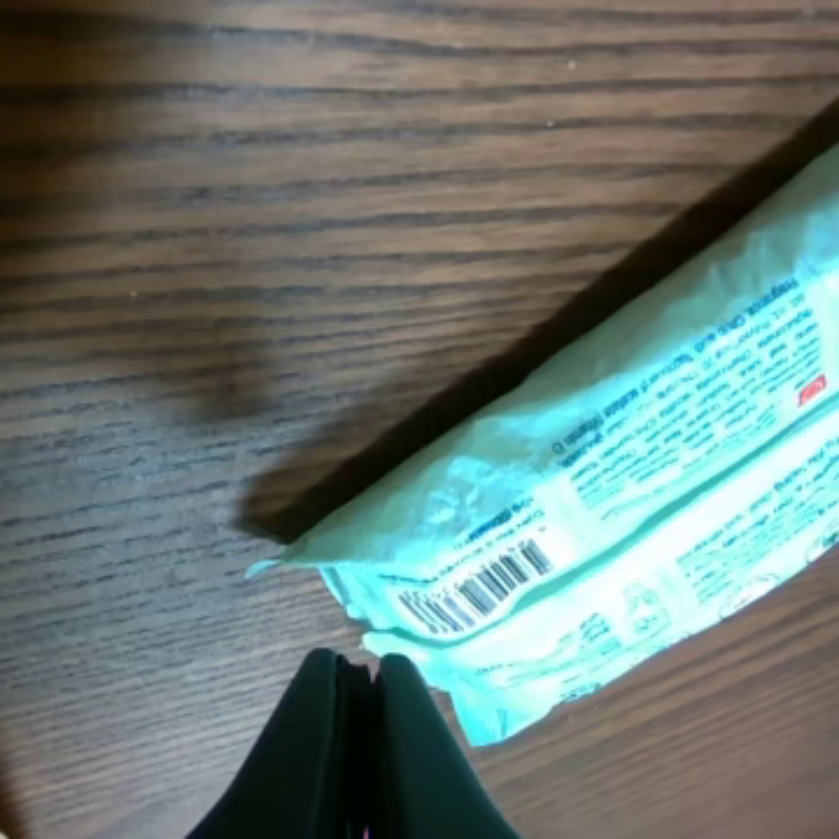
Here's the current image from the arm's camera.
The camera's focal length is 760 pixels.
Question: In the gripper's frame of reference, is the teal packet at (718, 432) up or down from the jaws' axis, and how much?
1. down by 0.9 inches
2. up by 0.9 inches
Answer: 2. up by 0.9 inches

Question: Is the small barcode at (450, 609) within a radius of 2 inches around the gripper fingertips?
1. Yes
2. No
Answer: 1. Yes

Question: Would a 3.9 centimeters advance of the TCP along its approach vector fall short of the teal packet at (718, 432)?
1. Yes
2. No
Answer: 2. No

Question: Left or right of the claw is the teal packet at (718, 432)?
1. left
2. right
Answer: 2. right

